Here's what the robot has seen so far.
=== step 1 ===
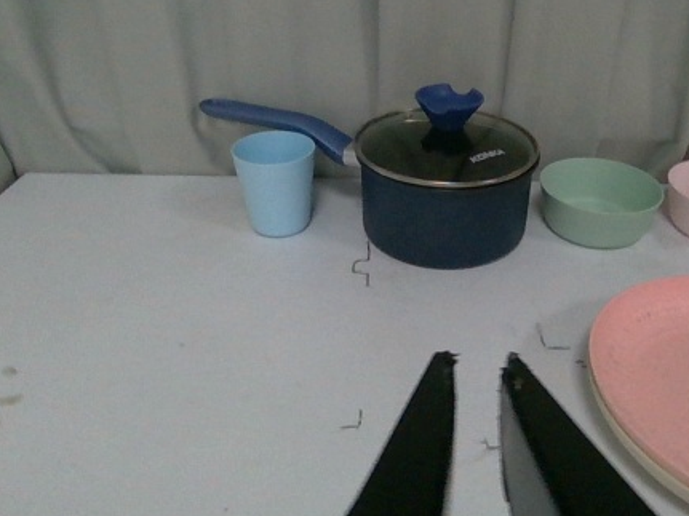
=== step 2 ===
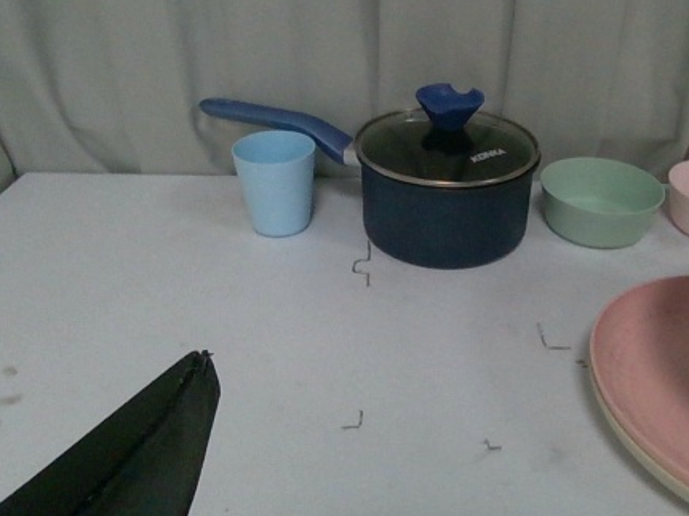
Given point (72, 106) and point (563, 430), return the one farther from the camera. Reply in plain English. Point (72, 106) is further.
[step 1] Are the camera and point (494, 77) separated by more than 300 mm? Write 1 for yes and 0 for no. 1
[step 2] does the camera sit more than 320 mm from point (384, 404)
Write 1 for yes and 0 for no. 1
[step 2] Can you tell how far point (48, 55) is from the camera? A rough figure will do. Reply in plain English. Somewhere near 643 mm.
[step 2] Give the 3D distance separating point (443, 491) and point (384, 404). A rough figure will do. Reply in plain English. Somewhere around 77 mm.
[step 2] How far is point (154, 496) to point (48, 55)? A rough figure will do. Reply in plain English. Roughly 658 mm in a straight line.
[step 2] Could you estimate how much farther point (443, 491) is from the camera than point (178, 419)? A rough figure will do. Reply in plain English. About 289 mm further away.
